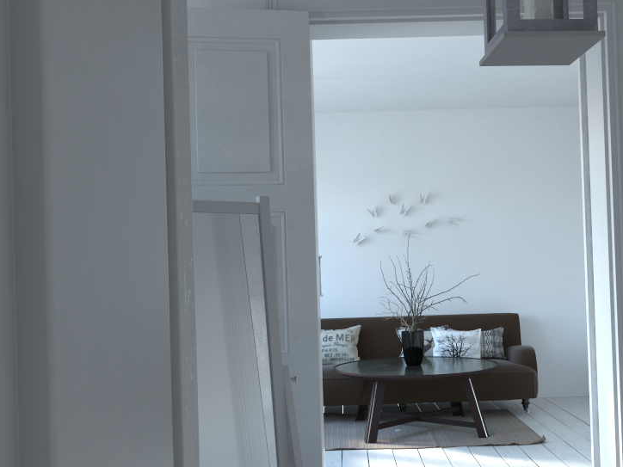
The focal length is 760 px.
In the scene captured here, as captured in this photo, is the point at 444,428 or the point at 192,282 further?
the point at 444,428

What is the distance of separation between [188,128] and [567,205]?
23.4ft

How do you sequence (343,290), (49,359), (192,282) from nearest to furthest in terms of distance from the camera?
(49,359) < (192,282) < (343,290)

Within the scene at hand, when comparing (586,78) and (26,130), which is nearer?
(26,130)

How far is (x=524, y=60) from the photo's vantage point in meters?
1.84

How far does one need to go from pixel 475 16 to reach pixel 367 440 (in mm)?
3235

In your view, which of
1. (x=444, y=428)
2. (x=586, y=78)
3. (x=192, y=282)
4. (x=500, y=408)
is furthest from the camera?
(x=500, y=408)

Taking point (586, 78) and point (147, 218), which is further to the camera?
point (586, 78)

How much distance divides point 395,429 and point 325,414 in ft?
2.88

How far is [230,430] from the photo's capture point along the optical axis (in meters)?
2.50

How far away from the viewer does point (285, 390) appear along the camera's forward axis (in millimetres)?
2617

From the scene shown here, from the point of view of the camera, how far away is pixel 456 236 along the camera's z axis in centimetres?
728

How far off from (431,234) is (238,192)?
4.31m

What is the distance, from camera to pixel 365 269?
730 centimetres

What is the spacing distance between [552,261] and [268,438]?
17.4 ft

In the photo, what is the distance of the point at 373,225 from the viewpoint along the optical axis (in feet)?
24.0

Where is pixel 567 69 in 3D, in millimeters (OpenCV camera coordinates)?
(2036, -1307, 6024)

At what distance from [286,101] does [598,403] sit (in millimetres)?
1975

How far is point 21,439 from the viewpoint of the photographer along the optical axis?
1.04ft

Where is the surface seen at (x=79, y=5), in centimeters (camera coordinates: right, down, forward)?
(-11, -11, 37)

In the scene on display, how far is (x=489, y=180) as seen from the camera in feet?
24.0

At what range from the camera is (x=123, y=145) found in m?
0.44

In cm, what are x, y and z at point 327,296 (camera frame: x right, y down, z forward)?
(15, 60, 730)
